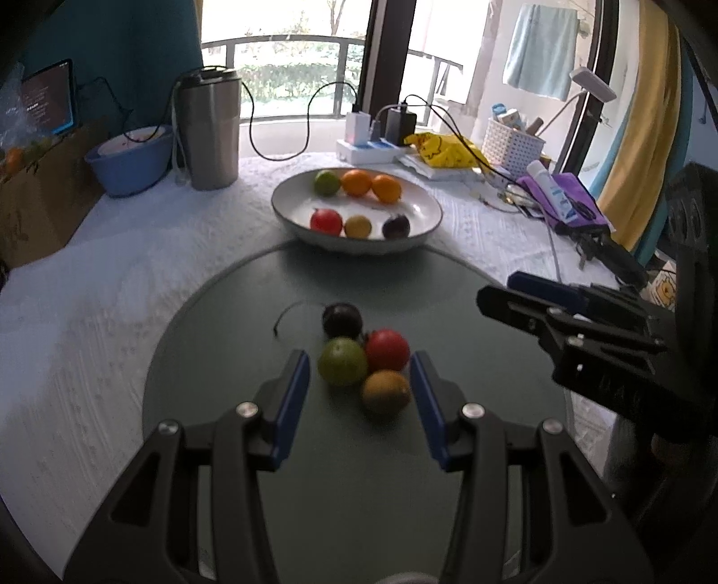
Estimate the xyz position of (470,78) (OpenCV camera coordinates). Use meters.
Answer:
(0.903, -1.661, 1.544)

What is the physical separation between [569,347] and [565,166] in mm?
1100

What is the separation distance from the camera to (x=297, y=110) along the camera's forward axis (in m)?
1.65

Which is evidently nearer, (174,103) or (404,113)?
(174,103)

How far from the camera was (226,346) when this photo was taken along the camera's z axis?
0.17 metres

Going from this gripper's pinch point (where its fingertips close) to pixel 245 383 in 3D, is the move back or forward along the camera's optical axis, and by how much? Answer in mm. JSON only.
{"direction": "forward", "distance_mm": 22}

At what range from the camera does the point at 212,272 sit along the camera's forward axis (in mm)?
217

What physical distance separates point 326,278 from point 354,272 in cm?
2.5

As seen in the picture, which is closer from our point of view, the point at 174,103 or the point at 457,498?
the point at 457,498

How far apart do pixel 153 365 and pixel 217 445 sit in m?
0.13

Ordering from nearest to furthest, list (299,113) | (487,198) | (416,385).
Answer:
(416,385)
(487,198)
(299,113)

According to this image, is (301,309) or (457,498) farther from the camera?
(301,309)

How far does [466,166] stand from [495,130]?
0.13 metres

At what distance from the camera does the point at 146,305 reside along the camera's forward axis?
0.18 metres

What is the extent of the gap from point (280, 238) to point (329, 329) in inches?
5.19

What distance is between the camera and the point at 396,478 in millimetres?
123

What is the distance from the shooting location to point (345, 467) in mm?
125

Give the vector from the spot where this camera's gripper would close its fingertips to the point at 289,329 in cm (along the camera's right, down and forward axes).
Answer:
(-4.6, -0.7, 5.5)

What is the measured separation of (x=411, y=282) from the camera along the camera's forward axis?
0.23 meters

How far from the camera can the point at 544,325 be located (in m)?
0.10

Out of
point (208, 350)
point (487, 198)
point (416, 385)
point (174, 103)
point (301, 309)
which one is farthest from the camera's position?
point (487, 198)

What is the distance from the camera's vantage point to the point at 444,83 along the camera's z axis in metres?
1.75

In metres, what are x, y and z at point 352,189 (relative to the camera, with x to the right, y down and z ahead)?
(-0.004, -0.120, 0.316)

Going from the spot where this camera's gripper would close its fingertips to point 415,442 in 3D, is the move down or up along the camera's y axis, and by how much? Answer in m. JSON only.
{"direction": "down", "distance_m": 0.053}

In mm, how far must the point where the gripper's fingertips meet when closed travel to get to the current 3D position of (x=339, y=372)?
22

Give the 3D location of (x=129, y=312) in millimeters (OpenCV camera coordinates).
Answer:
(-188, 19, 171)

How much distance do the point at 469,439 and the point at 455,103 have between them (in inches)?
93.04
